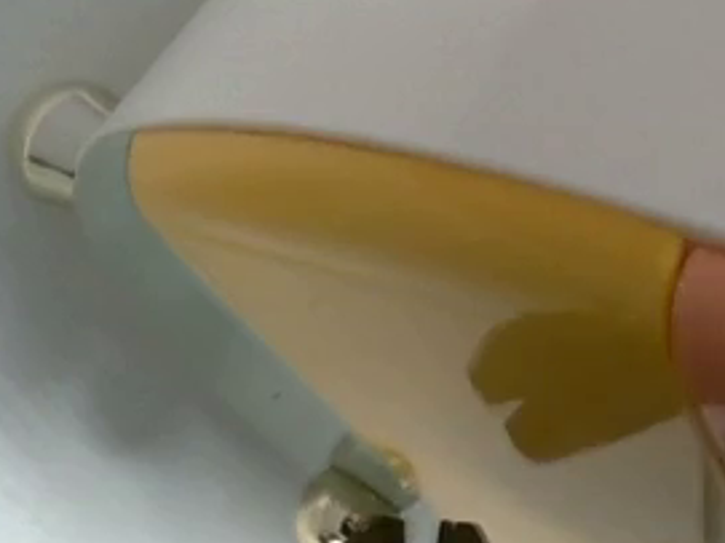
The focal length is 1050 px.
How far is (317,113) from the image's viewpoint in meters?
0.104

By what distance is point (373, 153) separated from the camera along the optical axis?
97mm

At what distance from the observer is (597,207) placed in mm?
82

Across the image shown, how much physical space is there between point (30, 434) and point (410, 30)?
0.555ft

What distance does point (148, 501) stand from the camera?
0.265 metres

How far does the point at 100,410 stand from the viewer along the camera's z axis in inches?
9.92

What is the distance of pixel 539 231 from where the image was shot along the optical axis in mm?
85

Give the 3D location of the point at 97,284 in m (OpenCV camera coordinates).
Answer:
(-0.060, 0.004, 0.246)

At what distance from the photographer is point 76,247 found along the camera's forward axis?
24.1cm

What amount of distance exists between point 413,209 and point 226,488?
20.1 cm

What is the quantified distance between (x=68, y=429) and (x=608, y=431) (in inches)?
6.79

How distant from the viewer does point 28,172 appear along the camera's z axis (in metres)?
0.228

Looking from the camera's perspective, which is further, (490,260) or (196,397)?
(196,397)

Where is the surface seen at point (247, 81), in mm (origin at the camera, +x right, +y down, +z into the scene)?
(-12, -19, 115)

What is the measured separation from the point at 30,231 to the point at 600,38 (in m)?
0.169

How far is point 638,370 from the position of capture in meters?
0.086

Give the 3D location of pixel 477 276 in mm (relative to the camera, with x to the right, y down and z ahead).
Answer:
(10, 1, 91)
